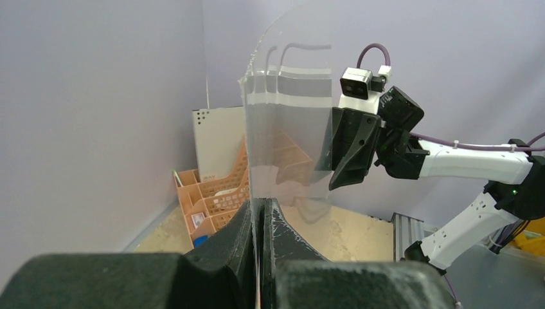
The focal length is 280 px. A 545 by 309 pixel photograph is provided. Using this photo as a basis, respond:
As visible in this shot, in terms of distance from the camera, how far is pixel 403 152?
0.469 metres

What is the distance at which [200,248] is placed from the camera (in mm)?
82

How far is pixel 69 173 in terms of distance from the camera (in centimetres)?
58.7

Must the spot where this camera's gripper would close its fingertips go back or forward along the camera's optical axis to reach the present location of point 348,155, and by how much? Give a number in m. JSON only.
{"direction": "forward", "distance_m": 0.231}

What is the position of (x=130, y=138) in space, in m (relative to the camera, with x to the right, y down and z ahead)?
(-0.386, -0.048, 0.723)

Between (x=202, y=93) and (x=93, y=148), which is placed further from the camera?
(x=202, y=93)

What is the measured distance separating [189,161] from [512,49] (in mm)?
985

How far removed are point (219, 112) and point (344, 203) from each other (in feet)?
1.820

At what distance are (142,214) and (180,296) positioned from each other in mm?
908

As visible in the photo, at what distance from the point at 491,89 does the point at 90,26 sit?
0.933m

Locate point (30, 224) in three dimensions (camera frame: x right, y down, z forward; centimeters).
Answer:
(-48.4, 13.3, 53.7)

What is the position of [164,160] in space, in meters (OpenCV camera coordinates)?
(-0.356, 0.011, 0.873)

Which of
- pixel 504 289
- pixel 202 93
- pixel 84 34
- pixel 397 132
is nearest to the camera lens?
pixel 397 132

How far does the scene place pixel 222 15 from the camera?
0.853m

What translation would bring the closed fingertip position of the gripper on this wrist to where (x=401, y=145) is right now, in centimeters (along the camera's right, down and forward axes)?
(21.8, -4.5, 31.6)

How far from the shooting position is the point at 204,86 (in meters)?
0.987

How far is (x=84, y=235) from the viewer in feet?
2.153

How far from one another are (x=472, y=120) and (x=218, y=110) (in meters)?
0.730

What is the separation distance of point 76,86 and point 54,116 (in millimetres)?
73

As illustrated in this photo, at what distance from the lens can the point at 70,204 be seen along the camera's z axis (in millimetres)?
604

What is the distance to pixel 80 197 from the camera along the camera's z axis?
0.623 m

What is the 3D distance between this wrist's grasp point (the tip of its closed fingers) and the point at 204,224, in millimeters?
678

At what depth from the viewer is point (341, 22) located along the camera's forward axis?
74.3 cm

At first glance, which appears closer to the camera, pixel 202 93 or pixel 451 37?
pixel 451 37

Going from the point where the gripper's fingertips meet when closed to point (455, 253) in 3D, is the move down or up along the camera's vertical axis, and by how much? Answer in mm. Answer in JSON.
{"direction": "down", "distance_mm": 184}

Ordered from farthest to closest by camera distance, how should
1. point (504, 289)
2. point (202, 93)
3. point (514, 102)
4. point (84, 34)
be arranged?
1. point (202, 93)
2. point (504, 289)
3. point (514, 102)
4. point (84, 34)

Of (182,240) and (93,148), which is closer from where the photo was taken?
(93,148)
